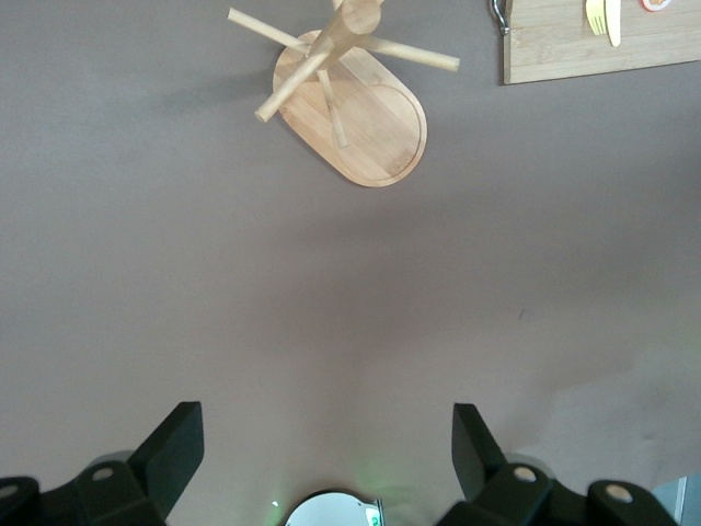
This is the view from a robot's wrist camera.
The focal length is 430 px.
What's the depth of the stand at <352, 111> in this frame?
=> 54.1 cm
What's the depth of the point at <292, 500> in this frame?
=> 71.9 cm
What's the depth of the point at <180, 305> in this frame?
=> 57.7 cm
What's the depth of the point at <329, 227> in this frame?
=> 59.0 cm
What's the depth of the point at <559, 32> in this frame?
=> 56.3 cm
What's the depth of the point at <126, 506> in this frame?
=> 9.1 cm
